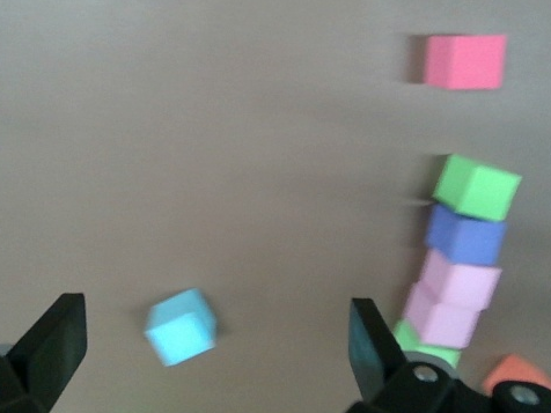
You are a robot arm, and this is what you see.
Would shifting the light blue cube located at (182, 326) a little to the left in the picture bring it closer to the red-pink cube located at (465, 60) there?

no

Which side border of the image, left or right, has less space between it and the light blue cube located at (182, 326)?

left

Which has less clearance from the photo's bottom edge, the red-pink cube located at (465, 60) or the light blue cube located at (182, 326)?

the light blue cube

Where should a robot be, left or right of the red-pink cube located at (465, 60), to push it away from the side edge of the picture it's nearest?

right

